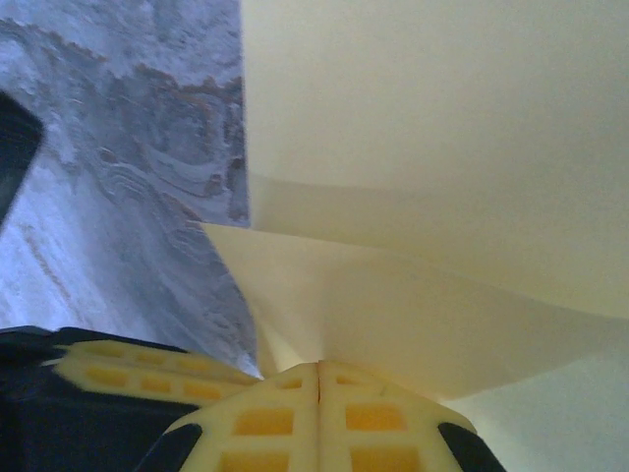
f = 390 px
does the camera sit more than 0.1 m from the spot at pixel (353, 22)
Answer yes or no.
No.

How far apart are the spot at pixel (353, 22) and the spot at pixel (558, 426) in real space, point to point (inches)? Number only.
3.5

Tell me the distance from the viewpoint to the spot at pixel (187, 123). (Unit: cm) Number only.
11.9

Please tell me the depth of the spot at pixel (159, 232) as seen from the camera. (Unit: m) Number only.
0.142

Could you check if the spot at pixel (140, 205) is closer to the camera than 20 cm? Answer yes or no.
Yes.

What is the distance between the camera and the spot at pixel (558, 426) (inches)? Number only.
2.8

